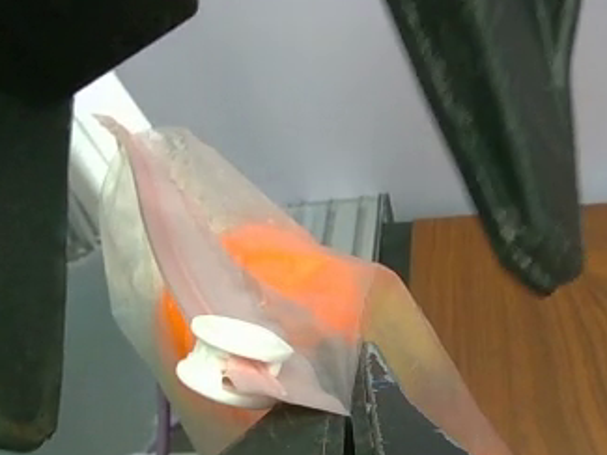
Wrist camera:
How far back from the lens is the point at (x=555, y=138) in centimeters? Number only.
8.0
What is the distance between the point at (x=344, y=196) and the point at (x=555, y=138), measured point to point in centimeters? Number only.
63.4
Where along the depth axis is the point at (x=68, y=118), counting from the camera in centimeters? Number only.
15.7
